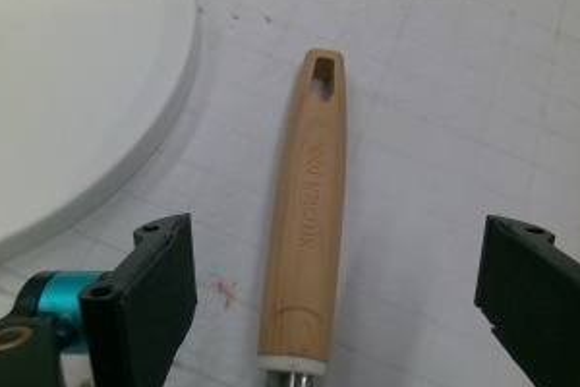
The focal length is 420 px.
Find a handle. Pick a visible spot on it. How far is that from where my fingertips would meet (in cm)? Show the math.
Where the fingertips would meet: at (331, 248), depth ≈ 11.4 cm
Handle: at (308, 209), depth ≈ 13.6 cm
Ahead = object depth − fingertip depth = 13.6 − 11.4 = 2.2 cm
Right of the fingertips ≈ -0.6 cm
Down from the fingertips ≈ -1.1 cm
Distance = √(ahead² + right² + down²) = √(2.2² + (-0.6)² + (-1.1)²) = 2.5 cm
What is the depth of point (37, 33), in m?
0.156
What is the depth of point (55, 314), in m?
0.074
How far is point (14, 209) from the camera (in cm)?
13.2
